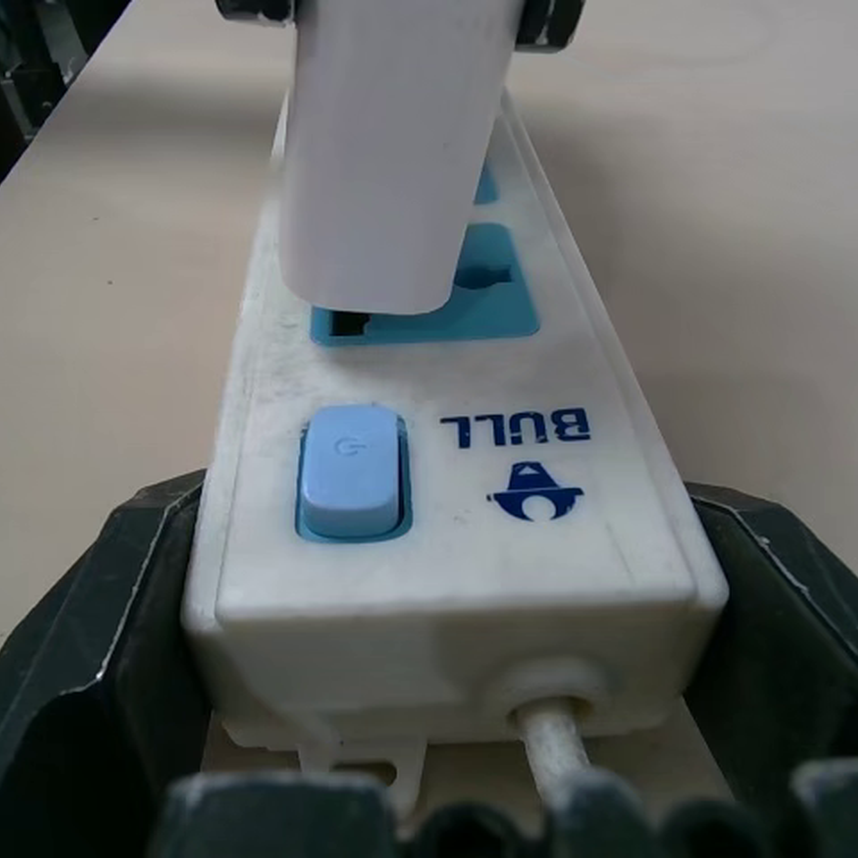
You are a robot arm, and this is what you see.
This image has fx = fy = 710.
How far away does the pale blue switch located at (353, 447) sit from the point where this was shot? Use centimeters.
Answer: 7.8 cm
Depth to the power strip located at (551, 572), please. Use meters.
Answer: 0.069 m
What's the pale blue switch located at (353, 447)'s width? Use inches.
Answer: 0.4 in
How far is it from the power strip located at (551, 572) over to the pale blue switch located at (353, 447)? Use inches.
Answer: 1.0 in
